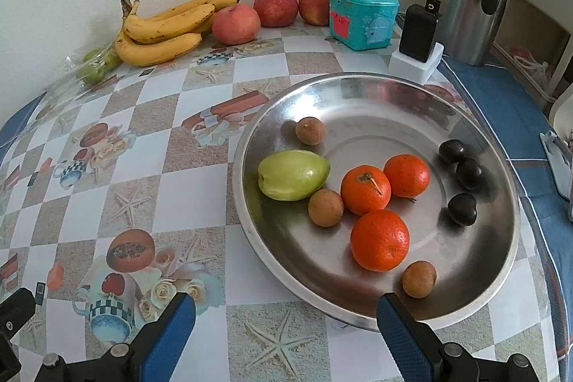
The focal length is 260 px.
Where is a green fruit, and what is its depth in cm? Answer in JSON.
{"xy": [288, 175], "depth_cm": 18.0}
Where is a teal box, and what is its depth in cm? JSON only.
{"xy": [362, 13], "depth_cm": 24.4}
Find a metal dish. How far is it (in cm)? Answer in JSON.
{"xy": [375, 119], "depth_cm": 23.7}
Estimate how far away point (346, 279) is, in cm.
17.6
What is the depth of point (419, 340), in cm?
7.5
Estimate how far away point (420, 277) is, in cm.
15.2
